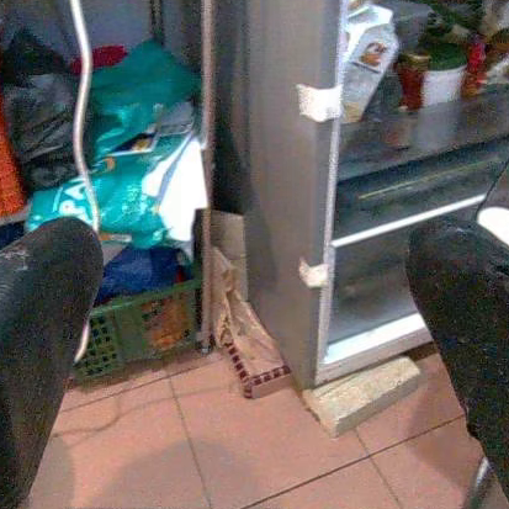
closest to cam between the printed carton @ (369, 47) and the pale block @ (360, 391)? Reply in plain English. -> The printed carton is closer.
More than 0.05 m wide: is that true of the pale block @ (360, 391)? -> Yes.
I need the length of the pale block @ (360, 391). Reply in plain English. -> About 0.214 m, I think.
